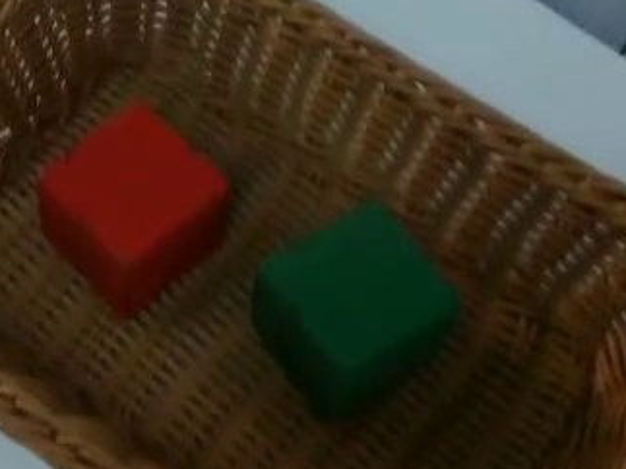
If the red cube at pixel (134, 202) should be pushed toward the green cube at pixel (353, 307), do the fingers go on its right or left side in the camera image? Left.
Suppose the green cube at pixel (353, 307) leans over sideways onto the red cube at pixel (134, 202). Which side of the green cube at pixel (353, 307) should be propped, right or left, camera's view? Left.
